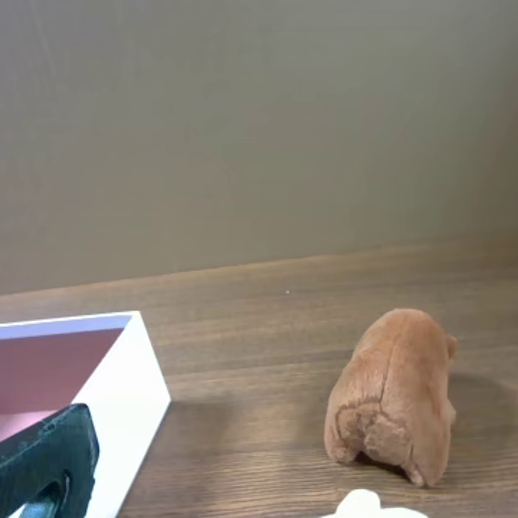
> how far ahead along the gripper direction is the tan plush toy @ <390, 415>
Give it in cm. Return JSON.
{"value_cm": 14.0}
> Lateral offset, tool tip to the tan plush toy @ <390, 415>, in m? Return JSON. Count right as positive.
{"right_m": 0.034}
